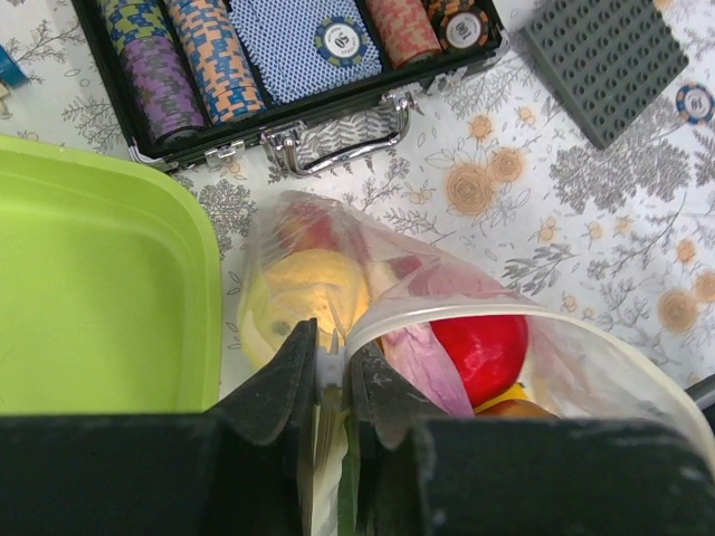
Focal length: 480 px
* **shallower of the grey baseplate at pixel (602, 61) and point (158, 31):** point (158, 31)
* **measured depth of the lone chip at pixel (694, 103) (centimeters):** 45.8
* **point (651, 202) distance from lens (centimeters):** 43.9
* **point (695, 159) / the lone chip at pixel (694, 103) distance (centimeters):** 5.3
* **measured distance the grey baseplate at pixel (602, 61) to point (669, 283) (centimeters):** 20.4
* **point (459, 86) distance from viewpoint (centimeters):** 41.1
